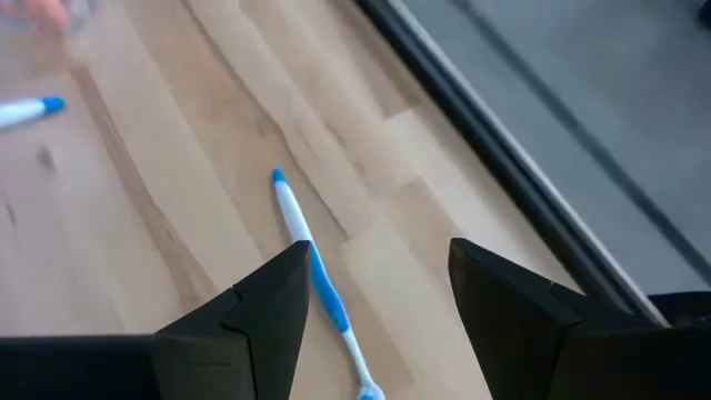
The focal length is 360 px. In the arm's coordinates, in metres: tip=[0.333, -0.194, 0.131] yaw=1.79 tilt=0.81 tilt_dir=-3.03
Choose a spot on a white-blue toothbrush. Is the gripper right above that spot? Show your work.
White-blue toothbrush: at (320, 279)
Where the gripper would land: (347, 315)
Gap right in the picture: about -0.017 m
Gap up in the picture: about 0.021 m
Picture right, in the arm's axes = (cos(yaw), sin(yaw)) = (cos(1.79), sin(1.79)) = (-0.217, 0.976)
Picture up, in the arm's axes = (-sin(yaw), cos(yaw)) = (-0.976, -0.217)
Move = gap right * picture right + gap up * picture up = -0.017 * (-0.217, 0.976) + 0.021 * (-0.976, -0.217) = (-0.017, -0.021) m
Target = tip + move = (0.333, -0.194) + (-0.017, -0.021) = (0.316, -0.215) m
Length of the move = sqrt((-0.017)^2 + (-0.021)^2) = 0.027 m
Lined up (within 0.02 m)? 0.027 >= 0.02, so no
